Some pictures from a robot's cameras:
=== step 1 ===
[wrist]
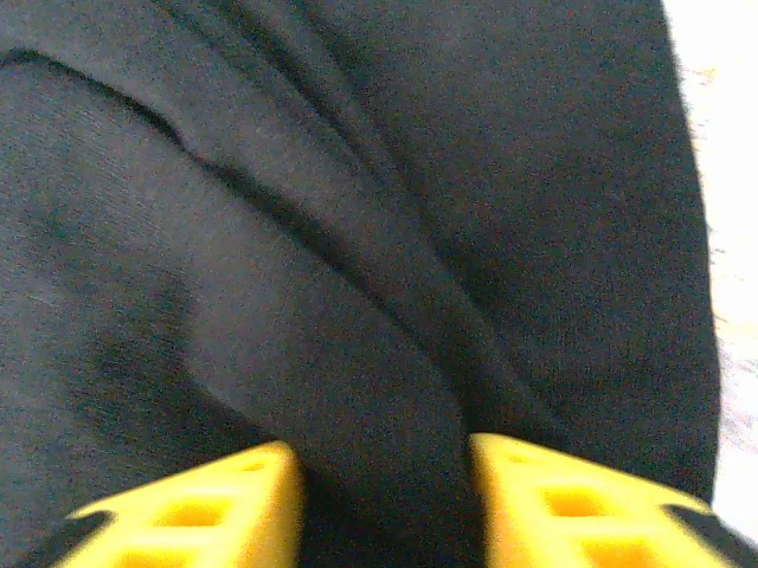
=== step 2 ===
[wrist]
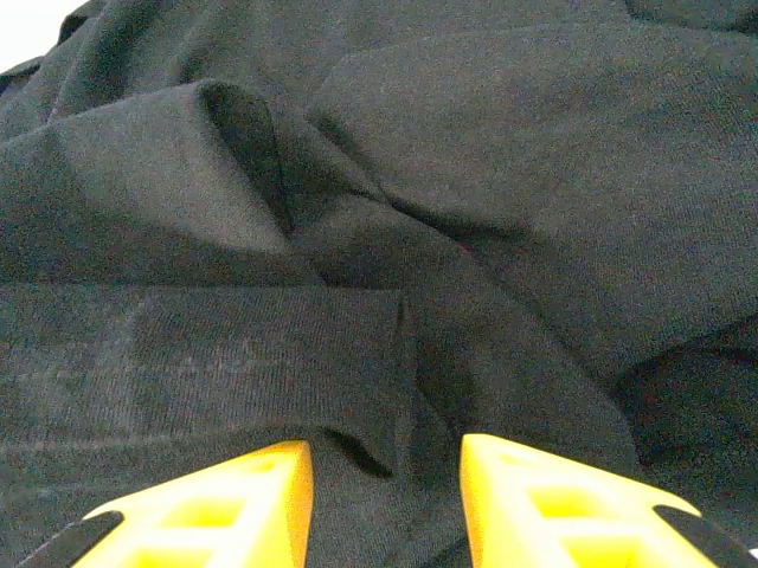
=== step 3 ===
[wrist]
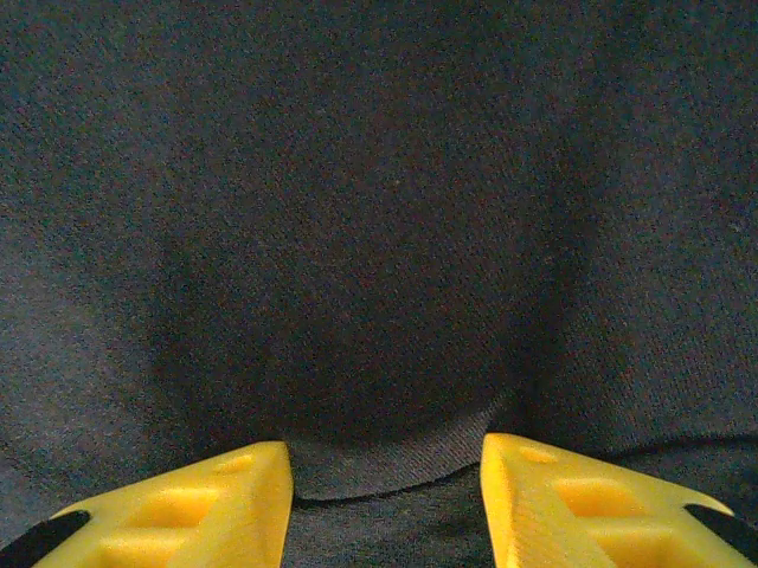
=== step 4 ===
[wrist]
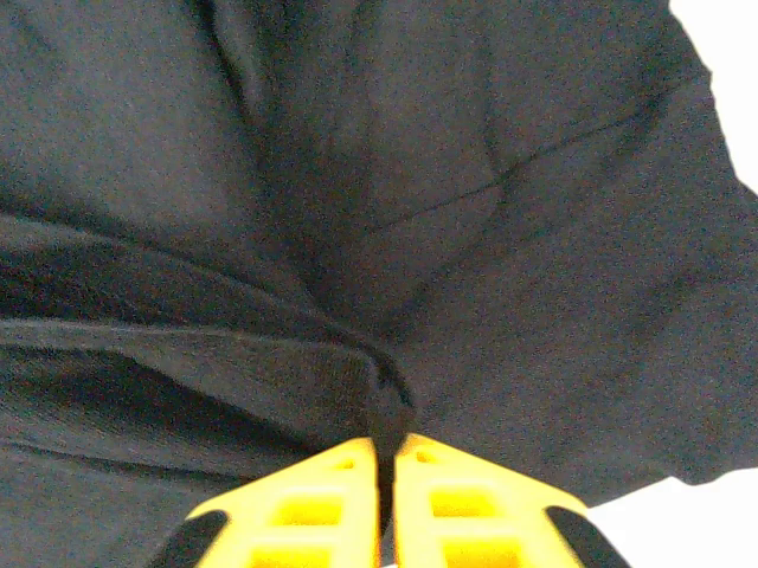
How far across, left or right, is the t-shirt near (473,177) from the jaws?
Right by 28 millimeters
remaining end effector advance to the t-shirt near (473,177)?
Around 72 millimeters
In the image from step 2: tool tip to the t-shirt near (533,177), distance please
Around 98 millimeters
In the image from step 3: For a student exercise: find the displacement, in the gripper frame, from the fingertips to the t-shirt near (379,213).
Left by 1 millimeter, up by 52 millimeters and back by 1 millimeter
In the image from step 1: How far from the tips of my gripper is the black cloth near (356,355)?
Around 26 millimeters
